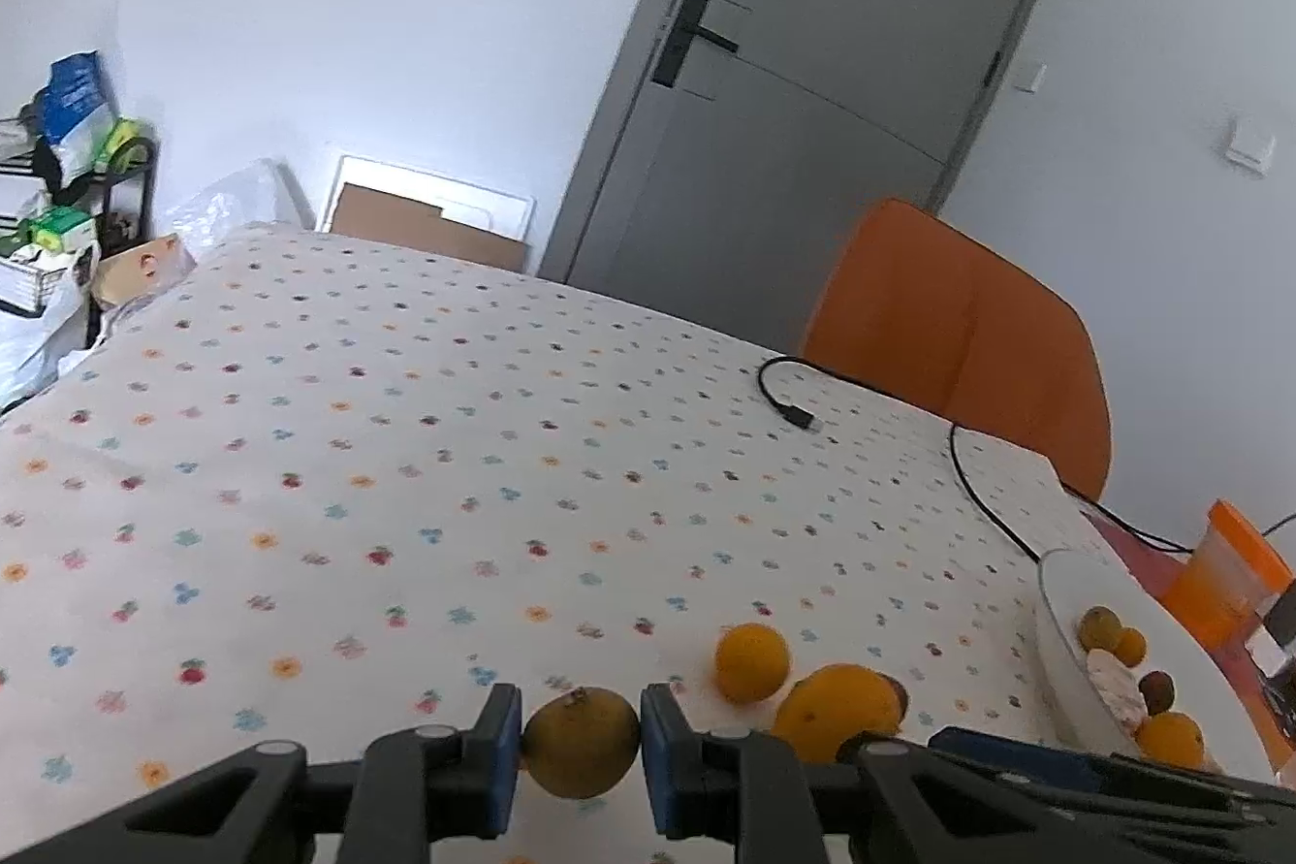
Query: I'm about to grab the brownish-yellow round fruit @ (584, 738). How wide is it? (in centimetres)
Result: 2.3 centimetres
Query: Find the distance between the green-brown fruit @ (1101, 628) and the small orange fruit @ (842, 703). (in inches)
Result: 9.7 inches
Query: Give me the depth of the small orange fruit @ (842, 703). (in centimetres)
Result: 19.3 centimetres
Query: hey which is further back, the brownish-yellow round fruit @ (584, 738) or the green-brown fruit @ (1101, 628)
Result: The green-brown fruit
